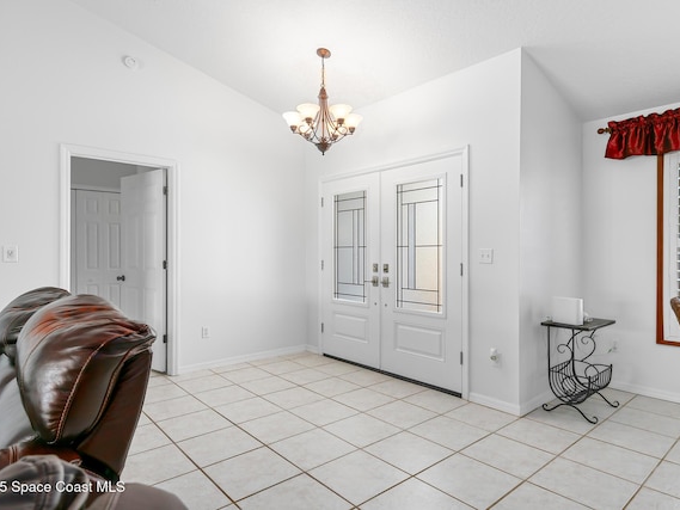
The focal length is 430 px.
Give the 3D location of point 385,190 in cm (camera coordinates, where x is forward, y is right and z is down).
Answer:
(435, 46, -65)

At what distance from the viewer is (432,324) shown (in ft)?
12.9

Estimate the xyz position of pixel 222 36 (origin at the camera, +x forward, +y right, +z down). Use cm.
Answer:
(385, -103, -193)

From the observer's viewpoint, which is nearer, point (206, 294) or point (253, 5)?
point (253, 5)

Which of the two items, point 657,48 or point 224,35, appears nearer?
point 657,48

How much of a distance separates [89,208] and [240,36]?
330 cm

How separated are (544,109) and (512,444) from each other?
8.53 ft

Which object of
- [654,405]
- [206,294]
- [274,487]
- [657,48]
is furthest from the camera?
[206,294]

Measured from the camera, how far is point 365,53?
145 inches

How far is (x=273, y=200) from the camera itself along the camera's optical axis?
510 centimetres

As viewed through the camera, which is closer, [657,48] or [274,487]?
[274,487]

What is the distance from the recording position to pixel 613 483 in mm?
2300

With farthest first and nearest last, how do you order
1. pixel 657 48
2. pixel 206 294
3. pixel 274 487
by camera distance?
1. pixel 206 294
2. pixel 657 48
3. pixel 274 487

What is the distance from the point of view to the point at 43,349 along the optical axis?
119cm

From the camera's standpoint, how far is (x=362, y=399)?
3.64m

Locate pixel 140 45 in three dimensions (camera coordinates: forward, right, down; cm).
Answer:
(409, -187, -196)

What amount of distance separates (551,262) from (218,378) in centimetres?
325

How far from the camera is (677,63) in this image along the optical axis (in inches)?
121

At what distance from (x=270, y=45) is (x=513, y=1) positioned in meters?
2.04

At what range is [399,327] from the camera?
4227 millimetres

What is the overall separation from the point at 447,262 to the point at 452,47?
5.71ft

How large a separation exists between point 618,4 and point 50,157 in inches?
170

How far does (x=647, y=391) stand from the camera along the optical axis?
373 cm
